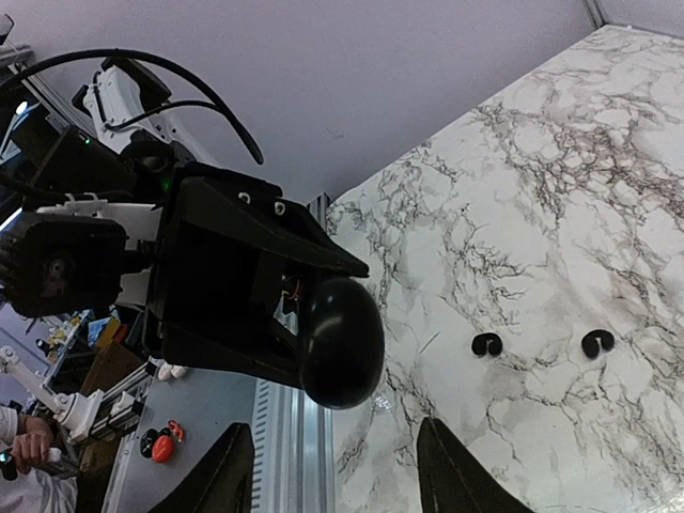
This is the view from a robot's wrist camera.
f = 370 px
What's the straight distance from the aluminium rail @ (289,449) over to the case @ (340,342) in centimetres? Answer in JSON.
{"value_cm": 33.0}

Estimate how far from the lens the case @ (340,342) is. (Unit: centimetres) Answer in JSON.
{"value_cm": 9.5}

How far off is the aluminium rail @ (289,449) from whoever took this picture in centimetres? Answer in JSON.
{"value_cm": 36.2}

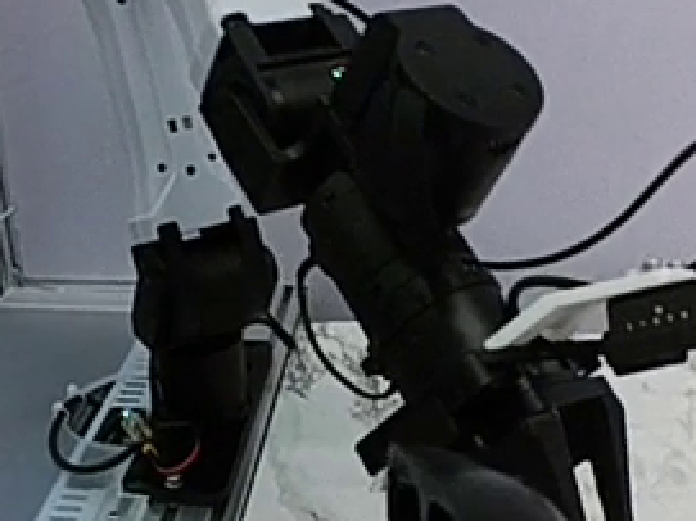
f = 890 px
What's the straight distance from point (486,350) over to point (324,470) in centimetres? Answer in JSON.
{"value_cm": 28.2}

Estimate how far from the lens point (486,350) is. (Unit: centimetres) Answer in JSON.
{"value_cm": 31.4}

How far off is point (489,239) from whoever took this picture in centimetres? Answer in JSON.
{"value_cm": 78.5}

